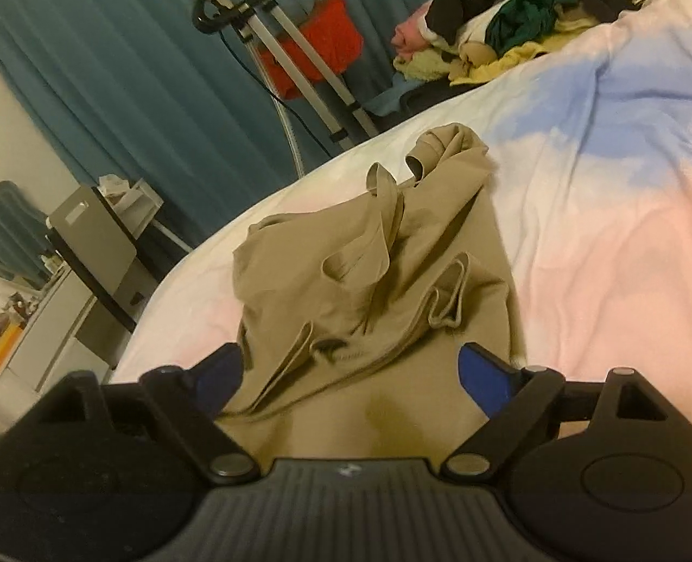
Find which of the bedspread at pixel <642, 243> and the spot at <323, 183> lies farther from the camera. the spot at <323, 183>
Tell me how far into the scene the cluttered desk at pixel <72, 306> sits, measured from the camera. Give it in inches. 44.0 inches
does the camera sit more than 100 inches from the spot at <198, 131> no
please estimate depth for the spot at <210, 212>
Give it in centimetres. 182.7 centimetres
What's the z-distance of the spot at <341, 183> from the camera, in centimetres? 49.2 centimetres
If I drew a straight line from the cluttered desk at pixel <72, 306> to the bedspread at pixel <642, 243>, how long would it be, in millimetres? 1429 millimetres
